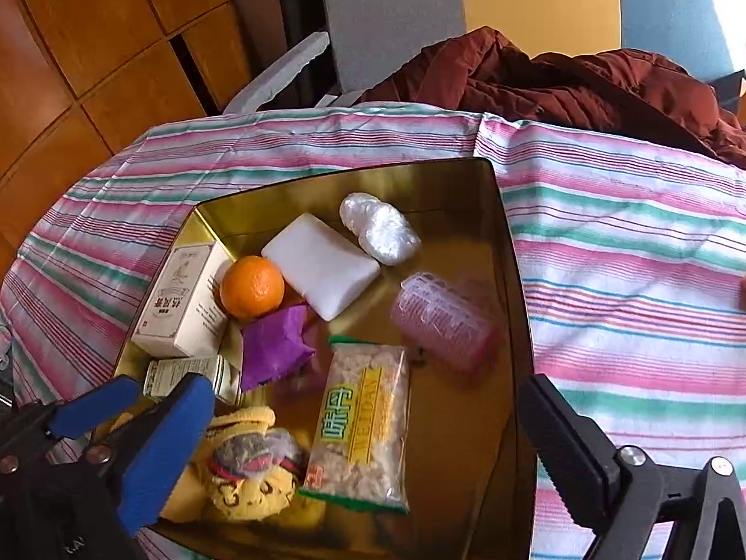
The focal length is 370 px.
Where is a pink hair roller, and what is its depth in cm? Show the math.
Location: (445, 322)
Edges: (428, 349), (465, 296)
Size in pixels = √((465 − 428)² + (349 − 296)²) = 65 px
True size ≈ 3.8 cm
Depth = focal length × true size / size in pixels = 370 × 3.8 / 65 = 21.6 cm
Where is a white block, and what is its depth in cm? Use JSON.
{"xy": [324, 262], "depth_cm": 28.1}
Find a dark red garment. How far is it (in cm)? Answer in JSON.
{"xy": [577, 88], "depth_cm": 39.6}
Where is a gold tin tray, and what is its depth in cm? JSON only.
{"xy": [463, 509], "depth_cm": 16.7}
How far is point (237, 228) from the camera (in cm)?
34.7
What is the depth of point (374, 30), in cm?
81.6
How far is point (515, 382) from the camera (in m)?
0.199
